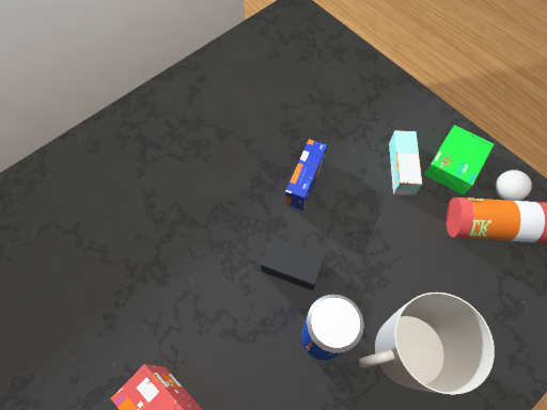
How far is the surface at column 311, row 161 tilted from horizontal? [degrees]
About 0°.
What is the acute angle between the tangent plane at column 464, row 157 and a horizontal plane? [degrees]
About 0°.
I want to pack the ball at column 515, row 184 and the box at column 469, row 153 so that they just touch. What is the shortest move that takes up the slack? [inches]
About 1 inch.
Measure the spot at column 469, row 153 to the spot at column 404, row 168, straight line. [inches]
About 4 inches.
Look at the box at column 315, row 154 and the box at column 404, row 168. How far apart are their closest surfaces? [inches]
About 4 inches.
